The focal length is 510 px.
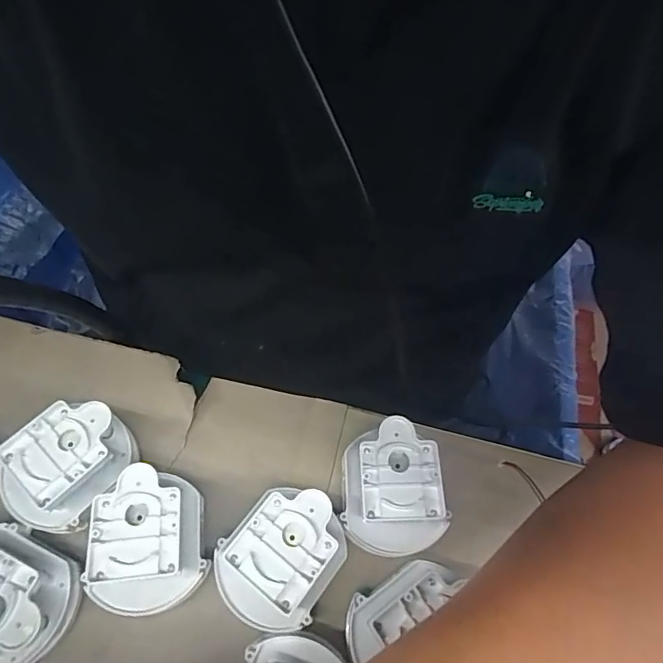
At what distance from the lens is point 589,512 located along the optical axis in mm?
206

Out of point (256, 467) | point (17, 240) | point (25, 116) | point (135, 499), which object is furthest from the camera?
point (17, 240)

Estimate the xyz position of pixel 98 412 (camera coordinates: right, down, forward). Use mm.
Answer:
(-130, 45, 282)

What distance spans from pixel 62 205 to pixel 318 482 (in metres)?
0.22

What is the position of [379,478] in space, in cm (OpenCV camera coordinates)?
(2.6, 8.1, 27.9)

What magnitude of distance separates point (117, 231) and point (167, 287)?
0.139 feet

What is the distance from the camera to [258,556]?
0.26 metres

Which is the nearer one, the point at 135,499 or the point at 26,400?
the point at 135,499

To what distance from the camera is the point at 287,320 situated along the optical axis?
0.31 m

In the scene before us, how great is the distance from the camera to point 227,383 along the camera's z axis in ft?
1.14

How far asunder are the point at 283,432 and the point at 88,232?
0.17m

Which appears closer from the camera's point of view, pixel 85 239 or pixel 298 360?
pixel 85 239

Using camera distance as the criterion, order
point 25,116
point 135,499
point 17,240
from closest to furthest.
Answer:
point 25,116, point 135,499, point 17,240

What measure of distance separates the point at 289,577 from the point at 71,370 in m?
0.20

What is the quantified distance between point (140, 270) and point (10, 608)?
0.586ft

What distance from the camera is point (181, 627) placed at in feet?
0.95

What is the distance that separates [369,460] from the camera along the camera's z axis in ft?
0.93

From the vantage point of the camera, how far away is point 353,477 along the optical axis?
0.30 m

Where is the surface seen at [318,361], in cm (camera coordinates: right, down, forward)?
(-0.8, 2.0, 33.2)

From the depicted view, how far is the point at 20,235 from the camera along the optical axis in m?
0.69

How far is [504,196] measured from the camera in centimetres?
21.6

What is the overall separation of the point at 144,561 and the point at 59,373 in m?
0.15

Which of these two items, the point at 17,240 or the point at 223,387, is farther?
the point at 17,240
